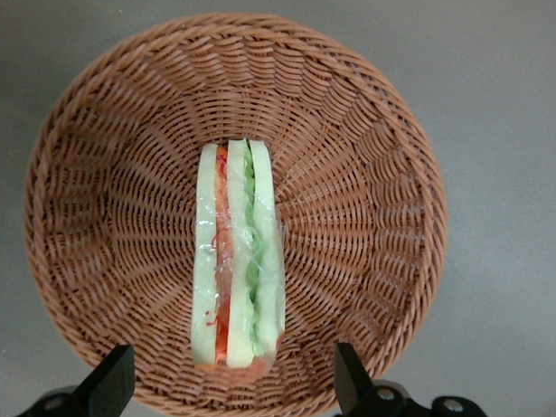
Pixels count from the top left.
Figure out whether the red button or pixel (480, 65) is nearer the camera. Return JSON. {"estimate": null}
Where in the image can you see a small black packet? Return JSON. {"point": null}
Locate a sandwich with one point. Return JSON. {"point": [239, 260]}
the depth at pixel (459, 343), in millimetres? Return JSON. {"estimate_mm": 307}
